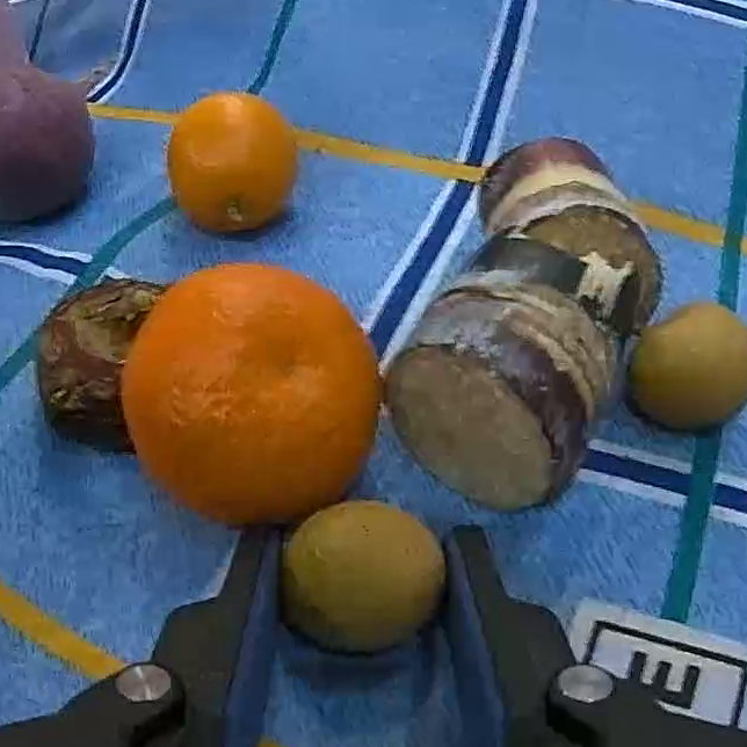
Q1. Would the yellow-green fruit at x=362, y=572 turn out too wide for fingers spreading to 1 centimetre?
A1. Yep.

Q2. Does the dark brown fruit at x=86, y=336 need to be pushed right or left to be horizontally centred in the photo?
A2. Right.

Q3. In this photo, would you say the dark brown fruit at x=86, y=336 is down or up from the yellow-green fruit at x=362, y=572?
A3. Up.

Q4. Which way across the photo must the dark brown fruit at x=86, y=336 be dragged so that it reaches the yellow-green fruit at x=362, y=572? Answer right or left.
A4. Right.

